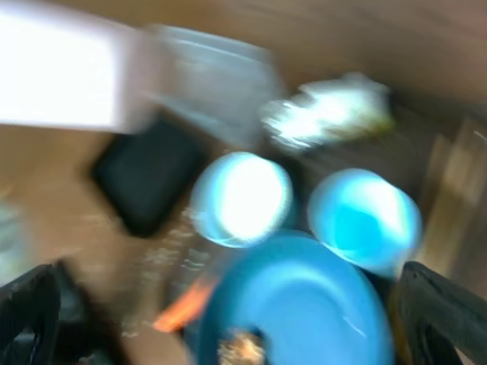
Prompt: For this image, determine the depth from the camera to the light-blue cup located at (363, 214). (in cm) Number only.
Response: 32.7

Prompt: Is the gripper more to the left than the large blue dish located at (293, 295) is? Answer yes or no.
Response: Yes

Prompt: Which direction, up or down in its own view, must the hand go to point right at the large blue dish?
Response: down

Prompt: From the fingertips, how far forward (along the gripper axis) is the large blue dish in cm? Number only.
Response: 23.0

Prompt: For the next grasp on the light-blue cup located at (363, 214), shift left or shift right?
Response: right

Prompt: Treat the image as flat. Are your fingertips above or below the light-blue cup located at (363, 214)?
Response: Below

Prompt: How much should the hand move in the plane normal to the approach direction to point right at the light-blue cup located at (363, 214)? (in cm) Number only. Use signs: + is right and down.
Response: 11.7, 10.9

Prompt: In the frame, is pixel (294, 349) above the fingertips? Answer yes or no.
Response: No

